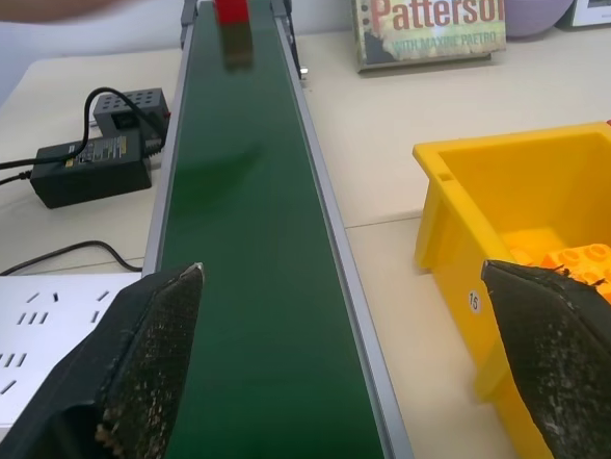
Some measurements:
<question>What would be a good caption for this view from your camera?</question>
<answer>A green conveyor belt on a table beside a yellow bin of orange bricks.</answer>
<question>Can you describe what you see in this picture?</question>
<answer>A green conveyor belt with grey edges runs along a pale table, with a yellow bin holding orange bricks on the right, a white power strip and black power adapter on the left, a red object at the far end of the belt, and a book behind.</answer>
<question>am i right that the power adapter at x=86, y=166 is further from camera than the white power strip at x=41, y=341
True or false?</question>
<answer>true</answer>
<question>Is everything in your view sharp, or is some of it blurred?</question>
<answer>Mostly clear, but blurred at the top left and around the red object.</answer>
